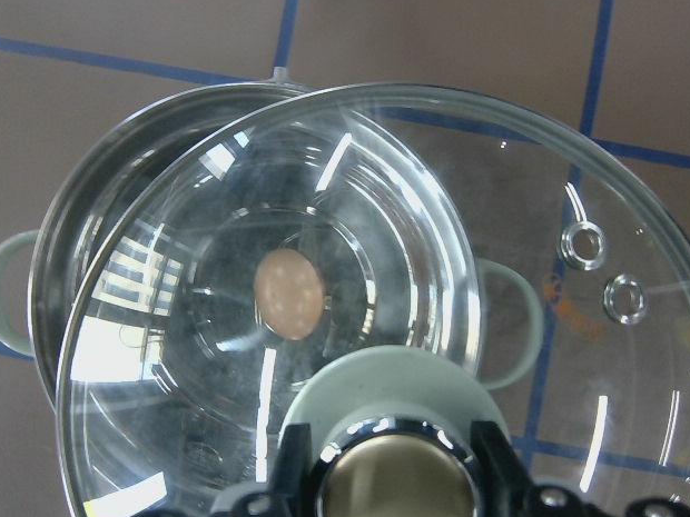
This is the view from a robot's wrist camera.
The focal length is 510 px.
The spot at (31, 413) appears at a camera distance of 41.1 centimeters.
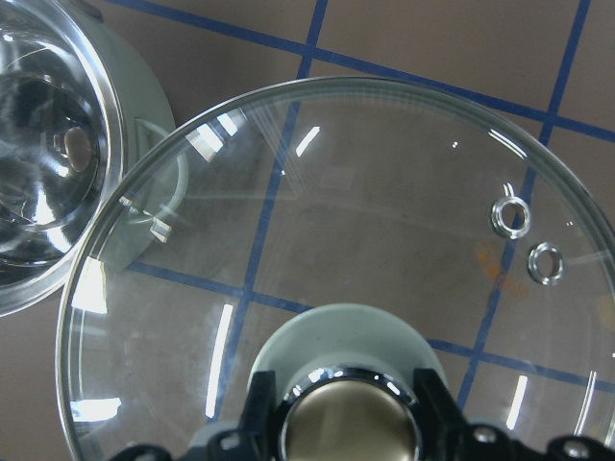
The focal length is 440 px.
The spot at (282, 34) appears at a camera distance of 40.6 centimeters.
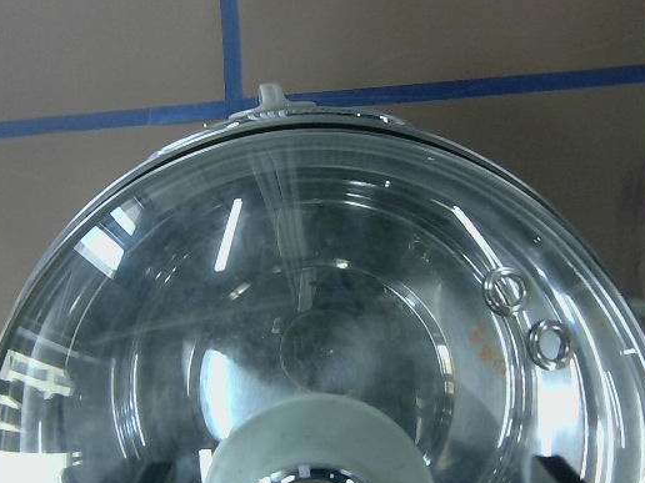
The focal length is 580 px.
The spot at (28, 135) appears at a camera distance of 33.6 centimeters.
